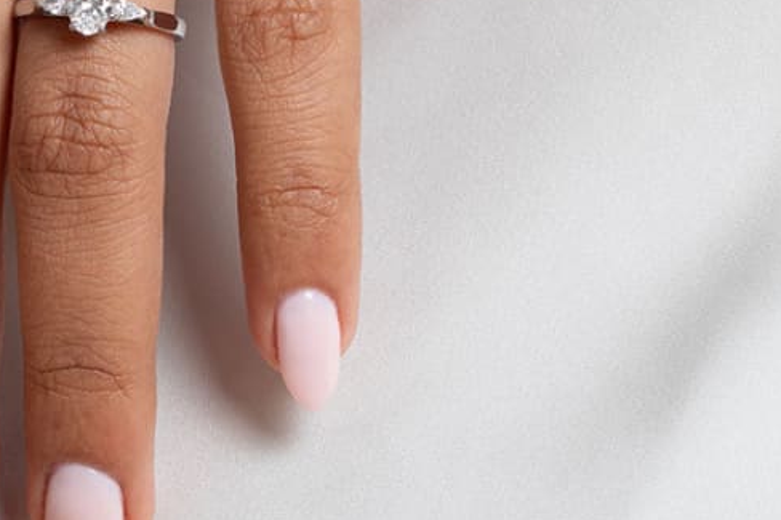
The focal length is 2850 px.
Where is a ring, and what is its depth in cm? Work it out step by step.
Location: (98, 8)
Edges: (16, 2), (183, 21)
Apparent span = sqrt((183 - 16)^2 + (21 - 2)^2) = 168 px
True span: about 1.9 cm
Depth = focal length * true span / apparent span = 2850 * 1.9 / 168 = 32.2 cm
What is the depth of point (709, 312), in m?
0.316
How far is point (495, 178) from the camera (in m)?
0.331
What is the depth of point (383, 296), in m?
0.327
